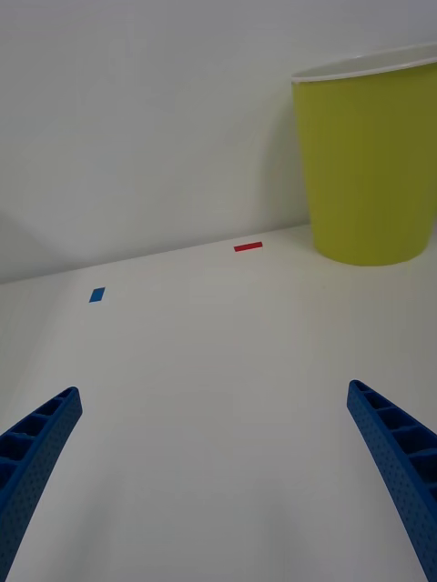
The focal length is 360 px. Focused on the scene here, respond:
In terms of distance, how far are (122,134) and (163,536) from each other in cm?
49.2

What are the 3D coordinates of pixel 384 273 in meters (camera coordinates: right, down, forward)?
(0.213, -0.025, 0.454)

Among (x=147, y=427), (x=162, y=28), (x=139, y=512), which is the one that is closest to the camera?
(x=139, y=512)

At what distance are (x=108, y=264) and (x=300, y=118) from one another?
38.7 centimetres

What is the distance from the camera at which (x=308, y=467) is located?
26.4cm

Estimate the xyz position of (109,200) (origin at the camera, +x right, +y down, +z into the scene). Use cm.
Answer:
(-17.2, -14.8, 57.1)

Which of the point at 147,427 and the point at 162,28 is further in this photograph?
the point at 162,28

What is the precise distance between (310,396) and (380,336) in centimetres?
10.8

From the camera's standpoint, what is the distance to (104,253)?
2.044 feet

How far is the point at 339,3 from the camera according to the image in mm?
445

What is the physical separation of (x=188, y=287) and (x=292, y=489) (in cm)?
31.2

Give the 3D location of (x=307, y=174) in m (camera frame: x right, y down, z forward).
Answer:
(0.117, -0.155, 0.463)

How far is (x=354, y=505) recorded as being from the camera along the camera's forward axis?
0.24 meters

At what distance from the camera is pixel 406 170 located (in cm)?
38.5

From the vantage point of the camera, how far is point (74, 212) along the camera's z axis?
0.58 metres

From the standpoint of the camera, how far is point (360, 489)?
0.803ft

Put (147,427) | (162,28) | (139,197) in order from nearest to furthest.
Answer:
(147,427), (162,28), (139,197)

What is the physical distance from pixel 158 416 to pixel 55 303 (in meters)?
0.31

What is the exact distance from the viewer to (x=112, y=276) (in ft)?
1.91

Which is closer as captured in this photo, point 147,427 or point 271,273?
point 147,427

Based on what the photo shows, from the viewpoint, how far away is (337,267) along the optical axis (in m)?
0.48

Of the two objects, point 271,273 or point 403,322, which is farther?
point 271,273

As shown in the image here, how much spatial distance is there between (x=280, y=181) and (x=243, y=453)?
0.43 meters
